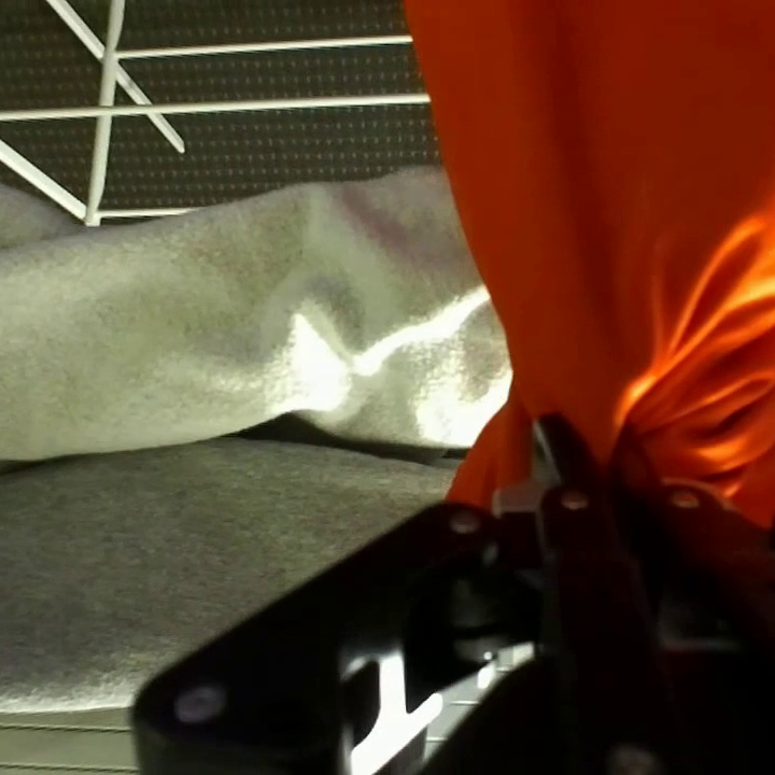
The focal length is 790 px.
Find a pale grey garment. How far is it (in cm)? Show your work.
Location: (16, 595)
Edges: (85, 458), (117, 706)
Size in pixels = sqrt((117 - 85)^2 + (706 - 458)^2) = 250 px
Physical size ≈ 10.2 cm
Distance from the camera = focal length * physical size / size in pixels = 790 * 10.2 / 250 = 32.2 cm
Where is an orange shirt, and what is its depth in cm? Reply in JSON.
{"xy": [643, 116], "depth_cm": 15.3}
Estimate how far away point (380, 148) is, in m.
1.325
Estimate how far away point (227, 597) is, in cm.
31.6
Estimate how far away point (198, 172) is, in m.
1.371
